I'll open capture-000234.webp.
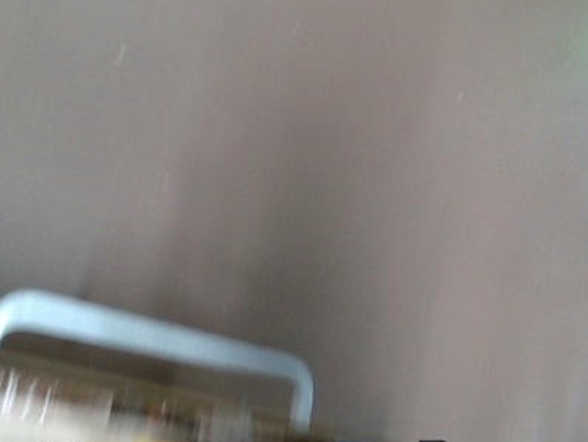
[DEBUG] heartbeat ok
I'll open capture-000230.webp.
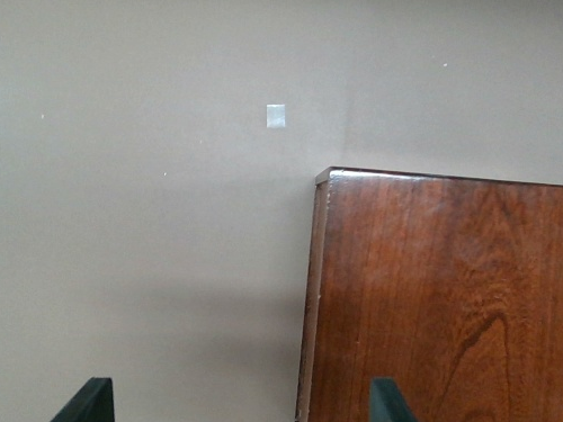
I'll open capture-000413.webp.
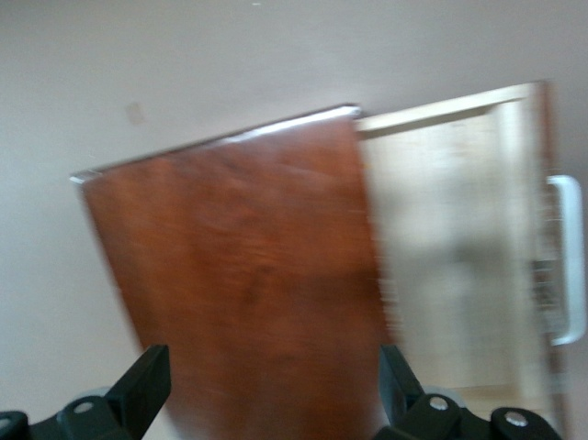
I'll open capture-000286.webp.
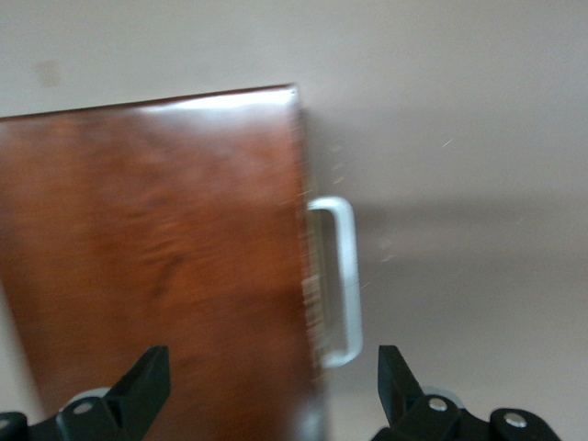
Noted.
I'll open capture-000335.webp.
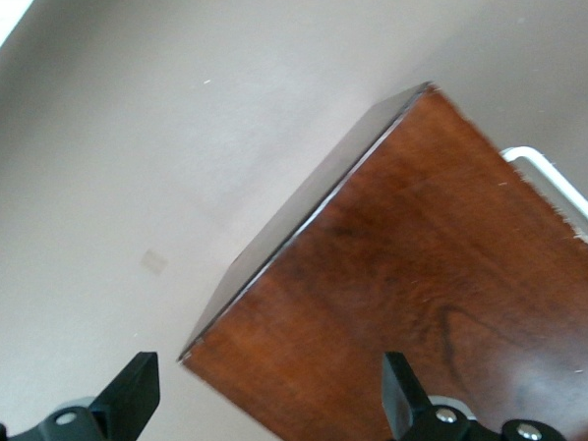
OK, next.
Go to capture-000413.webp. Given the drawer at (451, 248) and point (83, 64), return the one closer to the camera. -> The drawer at (451, 248)
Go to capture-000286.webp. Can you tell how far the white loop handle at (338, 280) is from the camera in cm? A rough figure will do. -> About 49 cm
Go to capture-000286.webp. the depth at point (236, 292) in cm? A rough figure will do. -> About 28 cm
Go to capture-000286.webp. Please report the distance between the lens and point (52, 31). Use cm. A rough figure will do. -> About 43 cm
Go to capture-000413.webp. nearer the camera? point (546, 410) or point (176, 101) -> Point (546, 410)
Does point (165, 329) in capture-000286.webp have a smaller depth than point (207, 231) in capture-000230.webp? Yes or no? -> Yes
